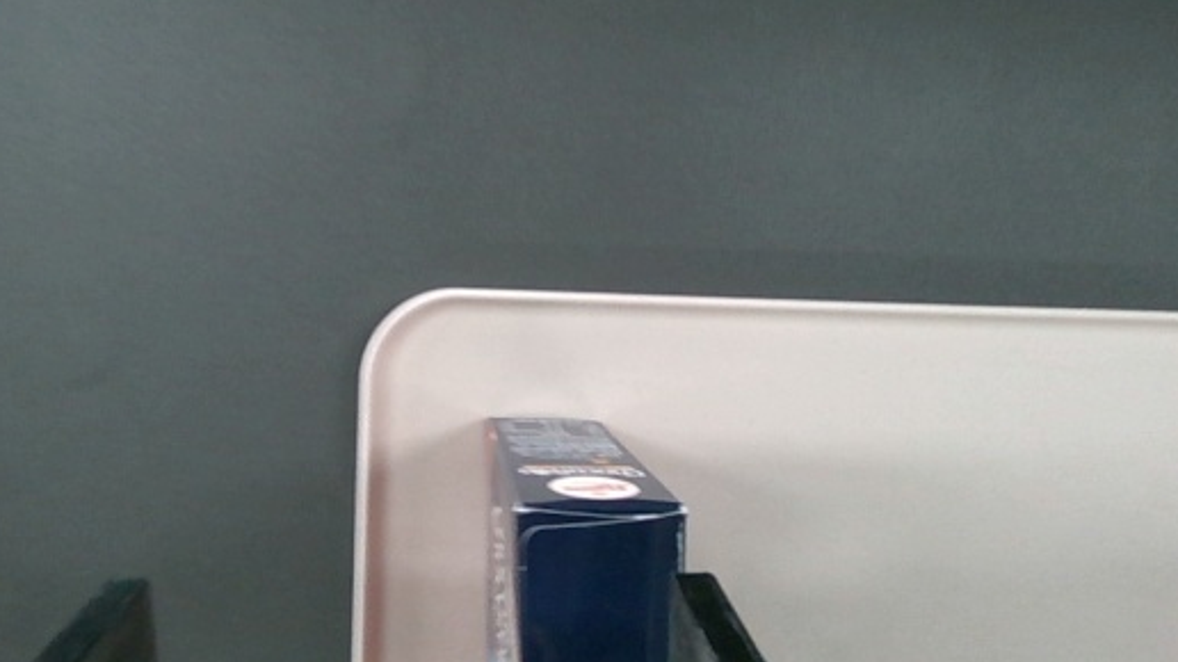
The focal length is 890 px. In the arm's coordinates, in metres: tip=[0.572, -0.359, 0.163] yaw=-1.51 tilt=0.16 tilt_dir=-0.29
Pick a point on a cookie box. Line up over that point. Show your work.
Cookie box: pixel (590, 622)
Spot straight below the gripper: (409, 436)
Error right in the picture ≈ 0.038 m
Error up in the picture ≈ -0.016 m
Picture right, in the arm's axes = (cos(yaw), sin(yaw)) = (cos(-1.51), sin(-1.51)) = (0.061, -0.998)
Picture up, in the arm's axes = (-sin(yaw), cos(yaw)) = (0.998, 0.061)
Move = error right × picture right + error up × picture up = 0.038 × (0.061, -0.998) + (-0.016) × (0.998, 0.061) = (-0.014, -0.039) m
New position = tip + move = (0.572, -0.359) + (-0.014, -0.039) = (0.558, -0.398) m
Distance to move = √((-0.014)² + (-0.039)²) = 0.041 m
Lined up to begin with (within 0.02 m)? 0.041 ≥ 0.02, so no
